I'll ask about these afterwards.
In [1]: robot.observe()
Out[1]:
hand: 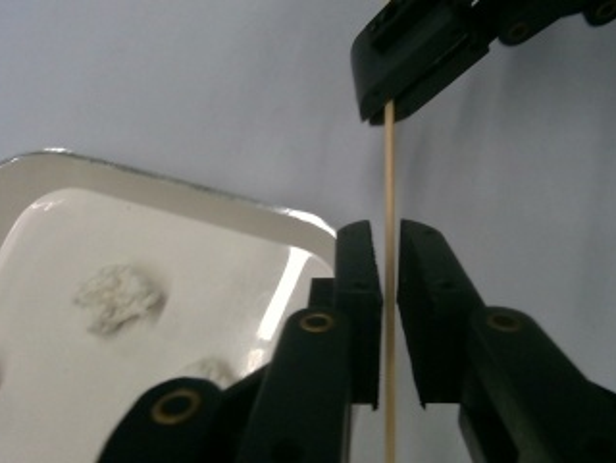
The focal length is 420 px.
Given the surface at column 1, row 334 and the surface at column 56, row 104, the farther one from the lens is the surface at column 56, row 104.
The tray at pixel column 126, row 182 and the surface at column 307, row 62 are 9.0 centimeters apart.
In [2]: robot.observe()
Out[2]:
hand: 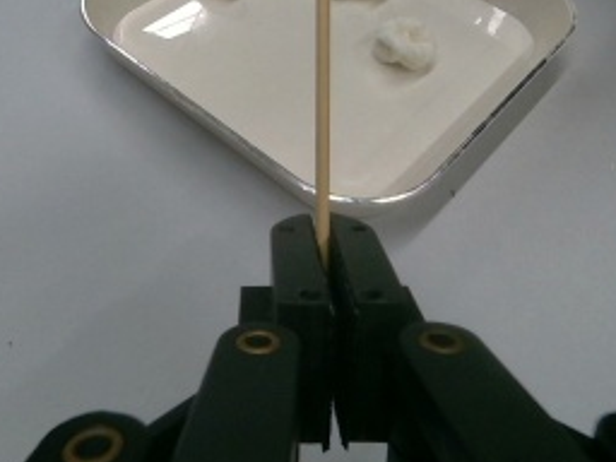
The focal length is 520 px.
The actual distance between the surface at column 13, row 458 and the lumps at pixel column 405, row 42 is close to 18.3 centimeters.
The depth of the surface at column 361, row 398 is 7.7 centimeters.
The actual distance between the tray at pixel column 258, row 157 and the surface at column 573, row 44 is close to 15.5 centimeters.
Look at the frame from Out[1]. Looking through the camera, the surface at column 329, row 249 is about 14.6 centimeters away.
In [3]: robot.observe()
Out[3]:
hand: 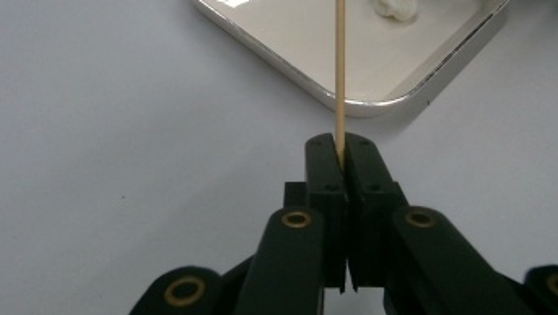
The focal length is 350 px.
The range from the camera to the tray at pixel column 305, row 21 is 19.4 centimeters.
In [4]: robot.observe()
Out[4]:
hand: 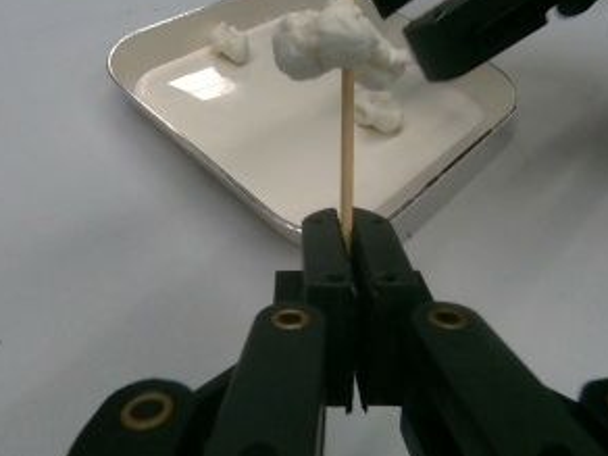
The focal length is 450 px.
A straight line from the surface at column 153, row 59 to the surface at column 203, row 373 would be 15.6 centimeters long.
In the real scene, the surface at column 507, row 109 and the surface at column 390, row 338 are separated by 17.5 centimeters, point to point.
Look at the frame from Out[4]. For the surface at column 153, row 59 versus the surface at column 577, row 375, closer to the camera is the surface at column 577, row 375.
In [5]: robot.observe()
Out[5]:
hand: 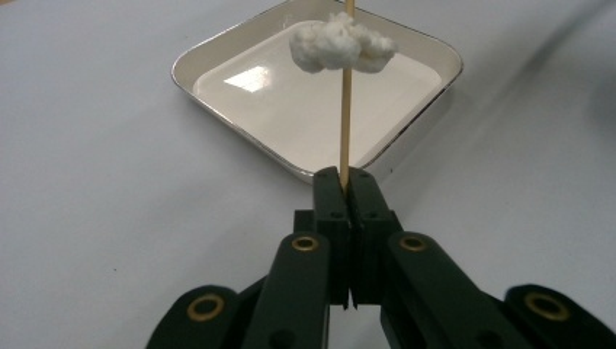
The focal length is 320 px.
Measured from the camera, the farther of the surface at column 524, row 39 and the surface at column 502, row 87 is the surface at column 524, row 39.
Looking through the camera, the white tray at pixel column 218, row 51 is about 22.6 centimeters away.
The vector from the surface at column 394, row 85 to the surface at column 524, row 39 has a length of 13.1 centimeters.
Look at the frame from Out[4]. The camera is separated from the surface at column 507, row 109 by 21.2 centimeters.
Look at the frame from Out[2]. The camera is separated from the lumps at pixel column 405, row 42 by 19.7 centimeters.
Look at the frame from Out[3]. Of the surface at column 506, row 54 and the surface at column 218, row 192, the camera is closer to the surface at column 218, row 192.
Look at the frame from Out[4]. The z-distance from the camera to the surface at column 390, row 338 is 7.5 centimeters.
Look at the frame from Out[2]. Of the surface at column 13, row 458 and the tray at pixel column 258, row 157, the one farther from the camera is the tray at pixel column 258, row 157.
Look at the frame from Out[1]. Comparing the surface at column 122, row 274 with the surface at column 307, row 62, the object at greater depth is the surface at column 307, row 62.
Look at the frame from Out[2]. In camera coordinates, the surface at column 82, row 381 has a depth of 13.4 centimeters.
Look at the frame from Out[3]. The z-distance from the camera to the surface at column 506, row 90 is 17.3 centimeters.
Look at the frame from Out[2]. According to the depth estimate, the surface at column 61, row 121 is 17.9 centimeters from the camera.
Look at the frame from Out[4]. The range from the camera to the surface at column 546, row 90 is 25.1 centimeters.
